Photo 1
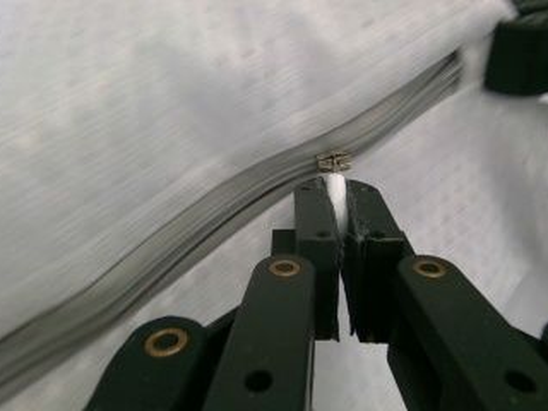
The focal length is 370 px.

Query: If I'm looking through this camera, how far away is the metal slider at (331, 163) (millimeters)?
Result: I'd estimate 136 millimeters.
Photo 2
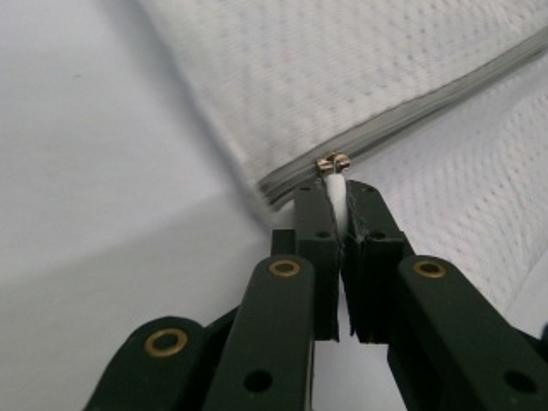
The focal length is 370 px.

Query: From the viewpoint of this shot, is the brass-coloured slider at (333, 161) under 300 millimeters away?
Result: Yep.
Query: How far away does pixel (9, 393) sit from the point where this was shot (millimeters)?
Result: Maybe 82 millimeters.
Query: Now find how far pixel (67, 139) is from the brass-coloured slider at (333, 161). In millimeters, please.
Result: That's roughly 82 millimeters.
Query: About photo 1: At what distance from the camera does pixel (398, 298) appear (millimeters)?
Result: Somewhere near 69 millimeters.
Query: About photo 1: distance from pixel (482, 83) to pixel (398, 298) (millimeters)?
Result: About 96 millimeters, straight-line.
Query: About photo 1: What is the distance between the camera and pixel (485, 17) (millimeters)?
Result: Its depth is about 113 millimeters.
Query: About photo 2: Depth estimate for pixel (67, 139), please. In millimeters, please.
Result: Roughly 108 millimeters from the viewpoint.
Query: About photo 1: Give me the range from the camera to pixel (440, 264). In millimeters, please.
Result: About 71 millimeters from the camera.
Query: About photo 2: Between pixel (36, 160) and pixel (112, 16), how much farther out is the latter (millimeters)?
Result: 27 millimeters, approximately.
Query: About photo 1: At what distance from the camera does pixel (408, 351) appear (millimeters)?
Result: 70 millimeters.
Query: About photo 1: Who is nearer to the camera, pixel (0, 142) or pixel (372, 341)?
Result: Pixel (372, 341), I think.
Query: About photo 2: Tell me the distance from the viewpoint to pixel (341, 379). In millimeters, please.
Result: It's about 121 millimeters away.
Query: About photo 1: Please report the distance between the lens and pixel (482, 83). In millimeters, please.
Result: It's about 125 millimeters away.
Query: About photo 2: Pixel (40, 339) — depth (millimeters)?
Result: Its depth is about 87 millimeters.
